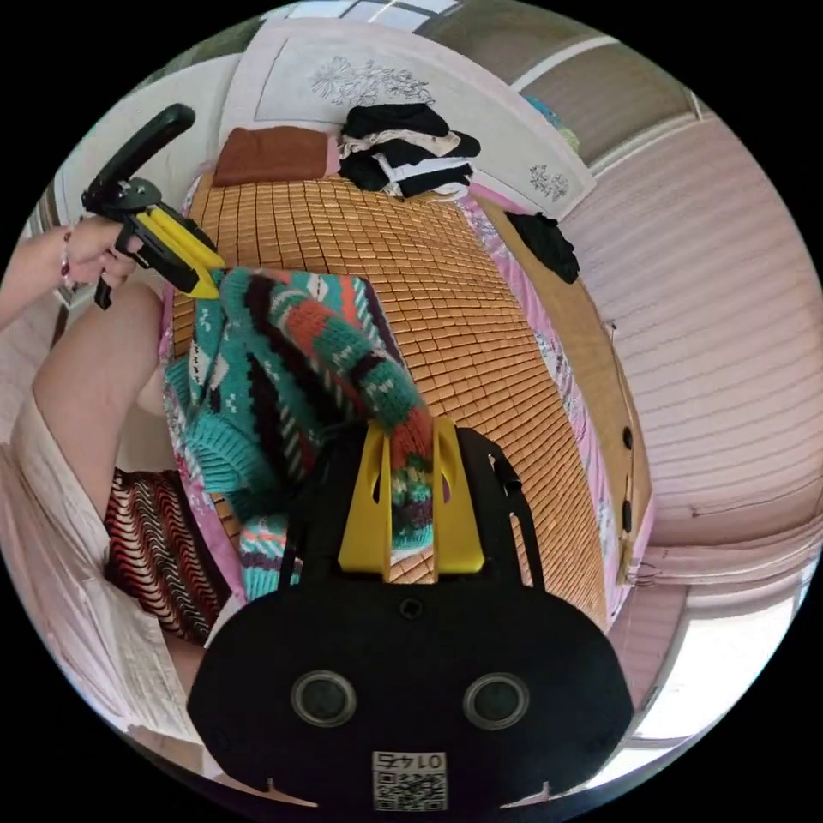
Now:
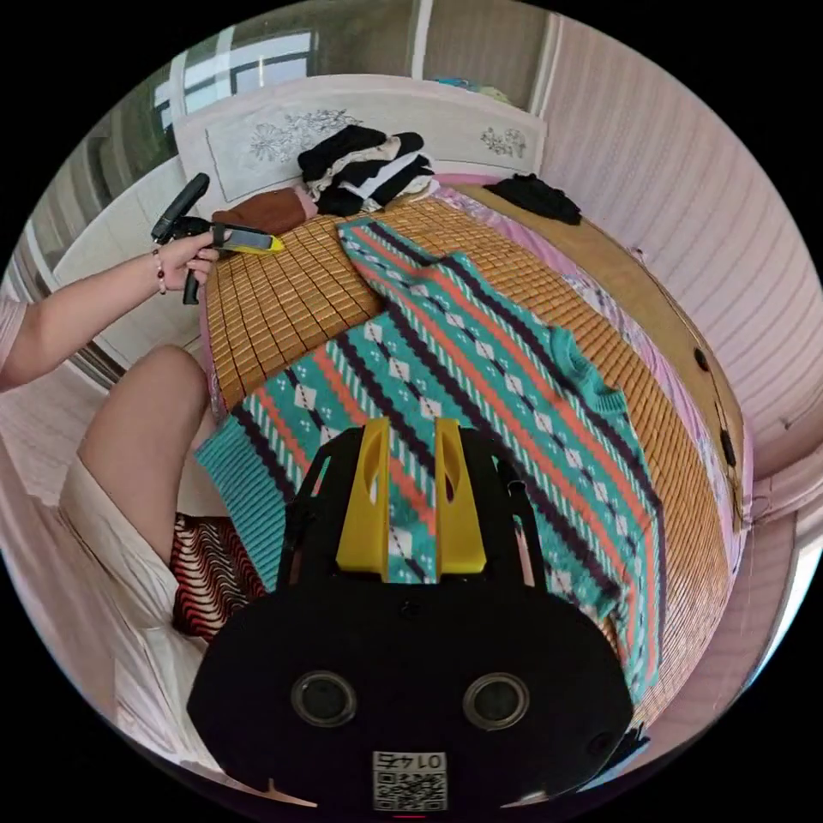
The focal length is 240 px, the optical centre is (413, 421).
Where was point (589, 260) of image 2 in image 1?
[563, 323]
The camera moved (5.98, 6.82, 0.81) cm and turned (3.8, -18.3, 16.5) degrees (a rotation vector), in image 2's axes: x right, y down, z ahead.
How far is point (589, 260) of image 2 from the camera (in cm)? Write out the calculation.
In image 1: (563, 323)
Lens distortion: too large to triangulate
Depth by eye ≈ 71.9 cm
